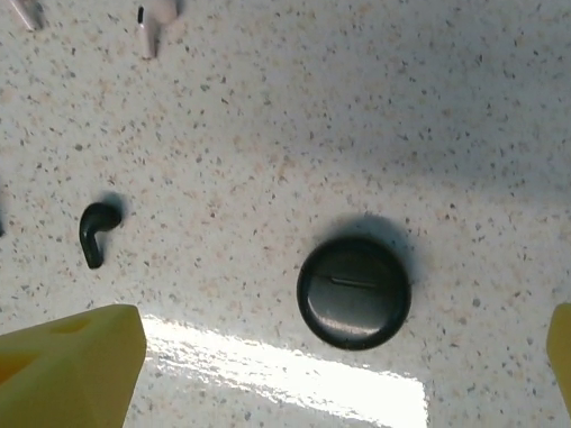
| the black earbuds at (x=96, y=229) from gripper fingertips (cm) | 16 |
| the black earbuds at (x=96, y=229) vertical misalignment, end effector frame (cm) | 5 down |
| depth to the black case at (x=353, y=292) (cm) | 18 |
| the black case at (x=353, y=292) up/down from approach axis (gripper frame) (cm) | 6 down |
